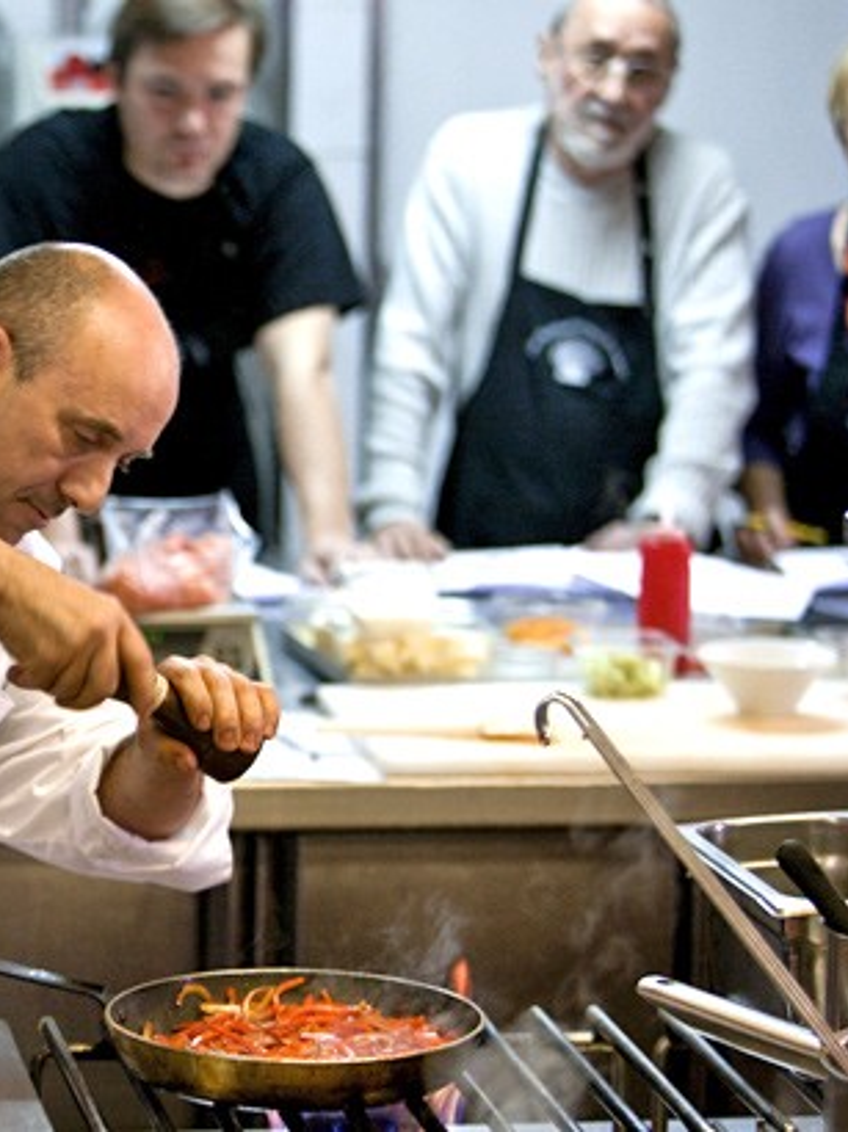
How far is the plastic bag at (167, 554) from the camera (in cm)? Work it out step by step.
Edges: (104, 548), (256, 548)
True size ≈ 23.4 cm
Size in pixels = 256 − 104 = 152 px
Focal length ≈ 2700 px
Distance from the camera = focal length × true size / size in pixels = 2700 × 23.4 / 152 = 415.7 cm
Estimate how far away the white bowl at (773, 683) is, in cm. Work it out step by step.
Edges: (697, 657), (835, 657)
True size ≈ 19.6 cm
Size in pixels = 835 − 697 = 138 px
Distance from the camera = focal length × true size / size in pixels = 2700 × 19.6 / 138 = 383.5 cm
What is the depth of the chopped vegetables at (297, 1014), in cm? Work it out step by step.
Edges: (140, 1031), (454, 1031)
True size ≈ 26.5 cm
Size in pixels = 454 − 140 = 314 px
Distance from the camera = focal length × true size / size in pixels = 2700 × 26.5 / 314 = 227.9 cm
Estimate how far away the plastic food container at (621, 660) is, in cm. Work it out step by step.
Edges: (575, 656), (678, 656)
True size ≈ 15.4 cm
Size in pixels = 678 − 575 = 103 px
Distance from the camera = focal length × true size / size in pixels = 2700 × 15.4 / 103 = 403.7 cm
